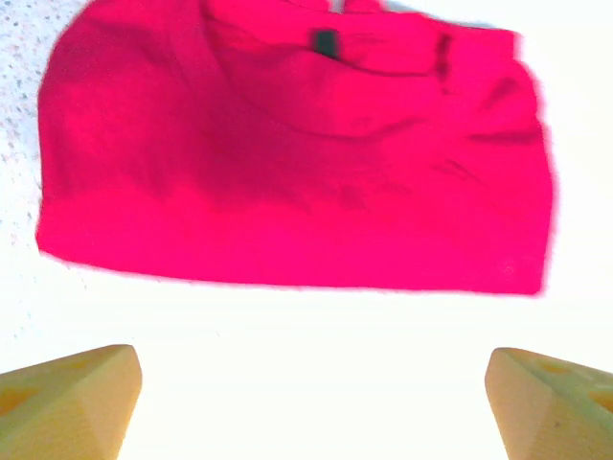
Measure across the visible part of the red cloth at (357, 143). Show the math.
Actual size ≈ 25.6 cm
Edge pixels: (40, 131), (545, 151)
Apparent size = √((545 - 40)² + (151 - 131)²) = 505 px
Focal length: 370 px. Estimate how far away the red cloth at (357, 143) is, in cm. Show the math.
Distance from the camera = focal length × actual size / apparent size = 370 × 25.6 / 505 = 18.8 cm
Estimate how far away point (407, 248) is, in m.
0.195
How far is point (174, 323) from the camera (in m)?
0.206
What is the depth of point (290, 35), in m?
0.207
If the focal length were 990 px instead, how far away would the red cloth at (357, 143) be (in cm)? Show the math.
Distance from the camera = focal length × actual size / apparent size = 990 × 25.6 / 505 = 50.2 cm
